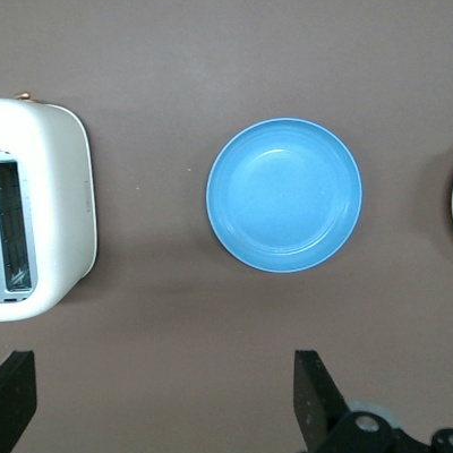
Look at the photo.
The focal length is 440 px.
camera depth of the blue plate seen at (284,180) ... 577 mm.
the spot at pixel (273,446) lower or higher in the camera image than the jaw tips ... Lower.
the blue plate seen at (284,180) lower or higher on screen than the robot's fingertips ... Higher.
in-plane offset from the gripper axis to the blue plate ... Right 129 mm and up 44 mm.
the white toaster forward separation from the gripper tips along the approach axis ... 288 mm.
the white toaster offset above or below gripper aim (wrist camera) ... Up 4 mm.
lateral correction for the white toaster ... Left.
